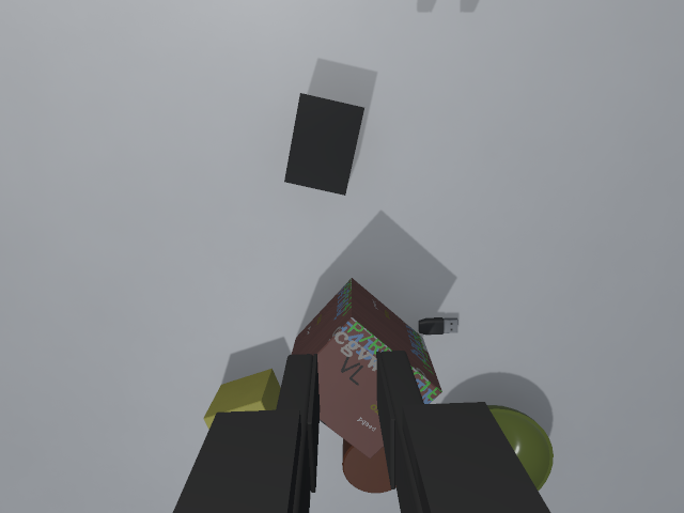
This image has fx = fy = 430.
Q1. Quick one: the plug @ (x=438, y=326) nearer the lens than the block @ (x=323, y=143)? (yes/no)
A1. no

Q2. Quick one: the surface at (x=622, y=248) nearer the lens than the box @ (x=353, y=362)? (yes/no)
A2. no

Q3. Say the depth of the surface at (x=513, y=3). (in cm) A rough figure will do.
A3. 30 cm from the camera.

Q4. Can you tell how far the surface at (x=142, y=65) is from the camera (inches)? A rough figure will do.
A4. Estimated at 12 in.

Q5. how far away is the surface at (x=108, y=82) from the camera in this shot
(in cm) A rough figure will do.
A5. 32 cm or so.

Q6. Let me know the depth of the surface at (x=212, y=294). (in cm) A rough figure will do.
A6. About 36 cm.

